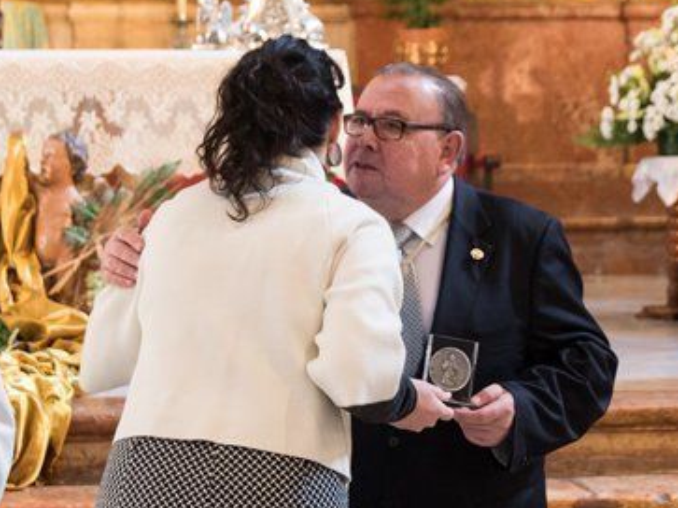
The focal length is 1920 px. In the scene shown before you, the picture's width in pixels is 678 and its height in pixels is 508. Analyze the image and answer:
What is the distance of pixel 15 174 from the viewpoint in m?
6.40

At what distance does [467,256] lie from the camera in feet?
10.8

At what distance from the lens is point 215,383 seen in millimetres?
2809

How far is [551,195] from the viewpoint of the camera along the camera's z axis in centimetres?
1133

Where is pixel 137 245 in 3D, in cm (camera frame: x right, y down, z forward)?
(-32, -1, 305)

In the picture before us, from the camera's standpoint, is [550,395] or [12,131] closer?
[550,395]

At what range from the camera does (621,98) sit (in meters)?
8.91

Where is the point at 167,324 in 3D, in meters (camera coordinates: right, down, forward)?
(-0.25, 0.10, 2.84)

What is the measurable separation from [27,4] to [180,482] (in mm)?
8328

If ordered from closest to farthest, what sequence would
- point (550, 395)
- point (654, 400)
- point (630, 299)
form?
point (550, 395) < point (654, 400) < point (630, 299)

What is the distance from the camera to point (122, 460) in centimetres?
288

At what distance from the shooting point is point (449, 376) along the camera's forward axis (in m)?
2.97

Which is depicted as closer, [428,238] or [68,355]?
[428,238]

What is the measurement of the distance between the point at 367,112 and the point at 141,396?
2.05ft

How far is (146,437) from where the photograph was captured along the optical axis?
2.86 meters

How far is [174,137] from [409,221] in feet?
8.75

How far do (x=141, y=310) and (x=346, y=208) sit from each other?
1.17 ft

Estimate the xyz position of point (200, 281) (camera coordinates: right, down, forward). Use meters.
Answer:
(-0.20, 0.04, 2.83)

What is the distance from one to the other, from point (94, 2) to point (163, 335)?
8.41m

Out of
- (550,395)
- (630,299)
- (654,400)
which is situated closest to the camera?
(550,395)

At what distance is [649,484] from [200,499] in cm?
280

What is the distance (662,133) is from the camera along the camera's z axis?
876 centimetres

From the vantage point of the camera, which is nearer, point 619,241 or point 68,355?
point 68,355
